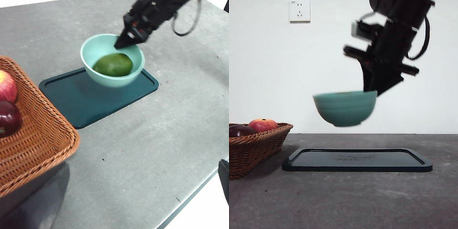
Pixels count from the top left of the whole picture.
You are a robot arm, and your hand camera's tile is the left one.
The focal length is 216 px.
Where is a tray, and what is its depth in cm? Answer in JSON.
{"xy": [84, 97], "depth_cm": 50.8}
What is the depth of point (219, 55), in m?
0.764
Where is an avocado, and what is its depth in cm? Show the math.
Location: (113, 64)
Edges: (94, 65), (133, 65)
Apparent size = 133 - 94 = 39 px
Real size: about 9.0 cm
Distance = focal length * real size / apparent size = 216 * 9.0 / 39 = 49.8 cm
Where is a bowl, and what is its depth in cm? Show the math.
Location: (91, 50)
Edges: (81, 45), (137, 75)
Apparent size = sqrt((137 - 81)^2 + (75 - 45)^2) = 64 px
Real size: about 13.7 cm
Distance = focal length * real size / apparent size = 216 * 13.7 / 64 = 46.2 cm
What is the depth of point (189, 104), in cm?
56.9
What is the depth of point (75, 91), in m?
0.516
